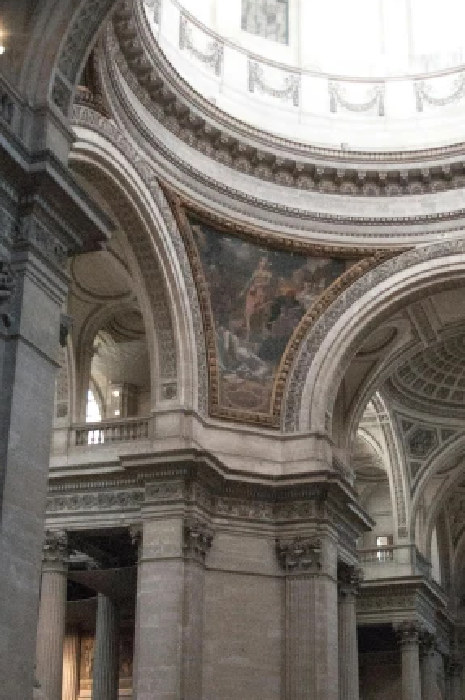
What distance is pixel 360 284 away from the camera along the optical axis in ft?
73.3

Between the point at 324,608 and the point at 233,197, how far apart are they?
8.40 m

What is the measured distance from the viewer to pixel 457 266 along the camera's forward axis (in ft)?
72.1

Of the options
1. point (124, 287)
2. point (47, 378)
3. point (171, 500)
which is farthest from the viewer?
point (124, 287)

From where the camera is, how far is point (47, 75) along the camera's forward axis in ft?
40.4

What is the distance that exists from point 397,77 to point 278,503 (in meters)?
10.7

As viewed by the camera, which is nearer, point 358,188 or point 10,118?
point 10,118

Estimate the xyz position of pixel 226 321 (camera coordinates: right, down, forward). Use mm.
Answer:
(-107, -559, 21489)

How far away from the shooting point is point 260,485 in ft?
67.8

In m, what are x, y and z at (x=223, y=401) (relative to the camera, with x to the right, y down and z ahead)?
(-0.17, 1.03, 21.13)

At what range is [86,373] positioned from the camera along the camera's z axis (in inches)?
897

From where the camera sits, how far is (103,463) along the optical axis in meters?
20.2

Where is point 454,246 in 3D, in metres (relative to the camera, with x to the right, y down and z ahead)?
(4.64, -2.15, 22.15)

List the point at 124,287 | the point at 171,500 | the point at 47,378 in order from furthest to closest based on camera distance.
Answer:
the point at 124,287 → the point at 171,500 → the point at 47,378

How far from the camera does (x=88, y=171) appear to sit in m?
18.7

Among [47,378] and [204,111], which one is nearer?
[47,378]

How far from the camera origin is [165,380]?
20.6m

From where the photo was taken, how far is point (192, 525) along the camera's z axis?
19.1 m

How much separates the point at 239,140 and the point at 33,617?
44.7 ft

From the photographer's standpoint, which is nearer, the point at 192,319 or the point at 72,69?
the point at 72,69

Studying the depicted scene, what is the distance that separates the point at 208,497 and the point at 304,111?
9.38 metres

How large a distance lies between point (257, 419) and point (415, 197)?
5.94m

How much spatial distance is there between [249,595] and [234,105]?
10356 mm
